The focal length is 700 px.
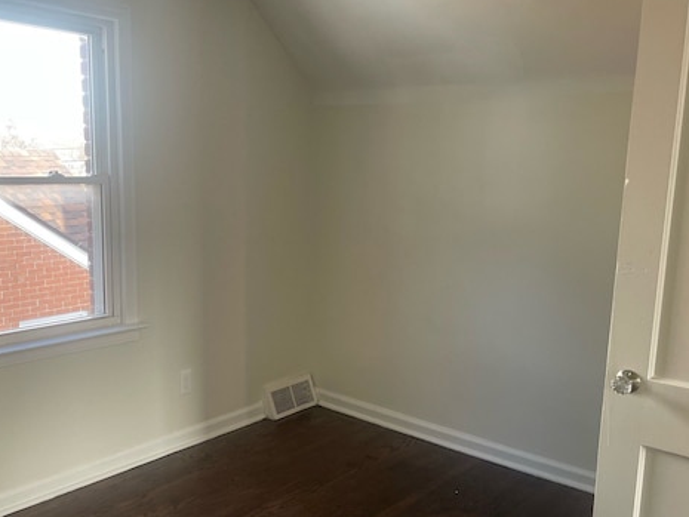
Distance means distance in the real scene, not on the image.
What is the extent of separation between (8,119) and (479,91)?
2.00 metres

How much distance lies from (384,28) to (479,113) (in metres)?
0.57

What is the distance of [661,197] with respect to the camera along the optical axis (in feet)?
5.65

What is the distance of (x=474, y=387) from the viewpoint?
3.42 m

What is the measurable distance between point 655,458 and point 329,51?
96.9 inches

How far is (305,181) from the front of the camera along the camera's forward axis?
12.8 ft

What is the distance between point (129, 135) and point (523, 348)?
1993mm

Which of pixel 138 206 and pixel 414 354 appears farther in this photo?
pixel 414 354

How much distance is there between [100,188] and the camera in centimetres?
294

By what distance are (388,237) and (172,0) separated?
153 cm

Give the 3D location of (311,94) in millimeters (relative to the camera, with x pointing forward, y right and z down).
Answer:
(3852, -181, -892)

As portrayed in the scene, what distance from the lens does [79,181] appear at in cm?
287

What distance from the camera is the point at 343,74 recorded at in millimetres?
3631

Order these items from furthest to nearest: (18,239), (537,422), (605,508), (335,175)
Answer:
(335,175) > (537,422) > (18,239) > (605,508)

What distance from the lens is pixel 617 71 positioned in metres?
2.84

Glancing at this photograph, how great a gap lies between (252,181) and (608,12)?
1765 mm

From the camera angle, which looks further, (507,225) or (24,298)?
(507,225)

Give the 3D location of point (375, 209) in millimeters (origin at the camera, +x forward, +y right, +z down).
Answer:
(3696, 160, -254)

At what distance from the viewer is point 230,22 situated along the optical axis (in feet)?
11.0

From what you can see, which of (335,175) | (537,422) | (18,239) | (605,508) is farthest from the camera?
(335,175)

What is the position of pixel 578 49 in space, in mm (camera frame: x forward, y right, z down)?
(2842, 909, -812)

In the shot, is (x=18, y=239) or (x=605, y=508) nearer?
(x=605, y=508)

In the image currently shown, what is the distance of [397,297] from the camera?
3.67 metres
